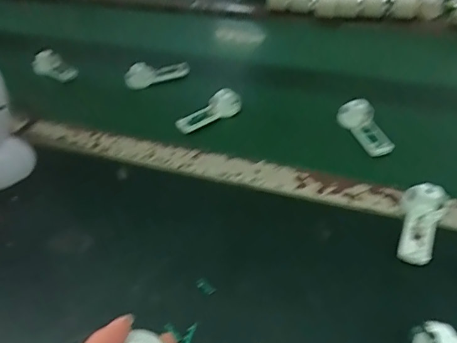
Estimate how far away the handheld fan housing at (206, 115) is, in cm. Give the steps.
Opposite edges: (183, 133), (238, 94)
True size ≈ 9.3 cm
Apparent size = √((238 − 183)² + (133 − 94)²) = 67 px
Focal length ≈ 420 px
Distance from the camera = focal length × true size / apparent size = 420 × 9.3 / 67 = 58.3 cm
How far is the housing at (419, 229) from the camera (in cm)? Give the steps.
Opposite edges: (430, 182), (406, 262)
True size ≈ 8.1 cm
Apparent size = √((430 − 406)² + (262 − 182)²) = 84 px
Distance from the camera = focal length × true size / apparent size = 420 × 8.1 / 84 = 40.5 cm
